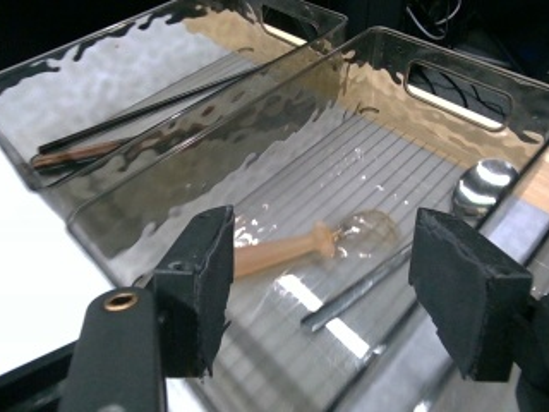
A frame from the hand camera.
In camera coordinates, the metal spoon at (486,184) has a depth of ten inches.
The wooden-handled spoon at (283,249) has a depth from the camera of nine inches.
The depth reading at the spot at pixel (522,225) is ten inches.
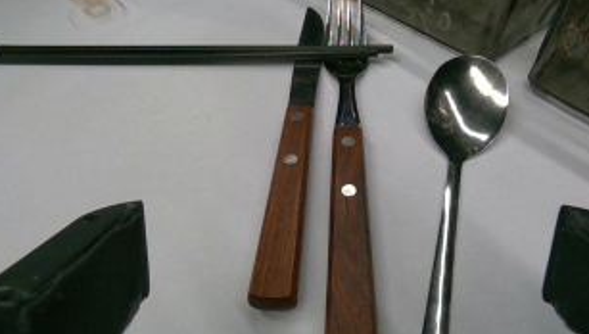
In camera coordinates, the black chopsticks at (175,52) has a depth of ten inches.
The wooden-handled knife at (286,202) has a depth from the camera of six inches.
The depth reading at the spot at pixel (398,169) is seven inches.
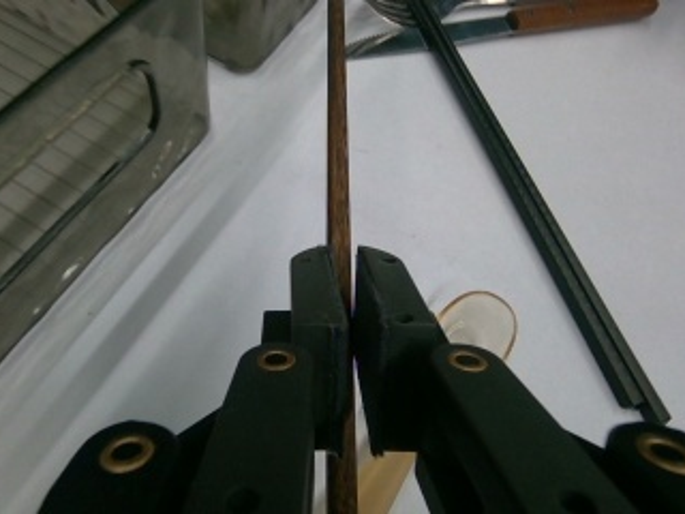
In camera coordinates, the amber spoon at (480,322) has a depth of seven inches.
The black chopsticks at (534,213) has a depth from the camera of eight inches.
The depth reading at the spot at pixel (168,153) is seven inches.
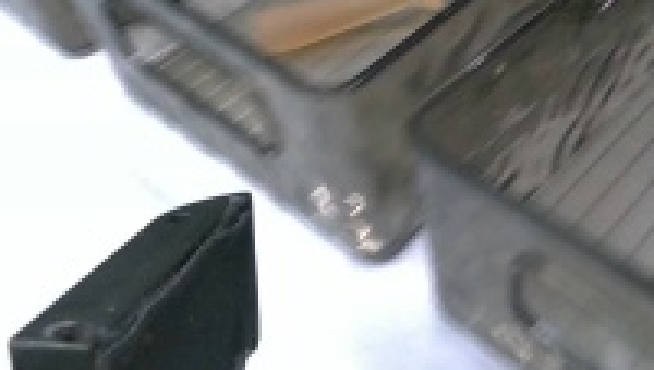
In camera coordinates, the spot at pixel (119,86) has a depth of twelve inches.
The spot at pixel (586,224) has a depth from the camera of nine inches.
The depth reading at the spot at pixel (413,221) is nine inches.
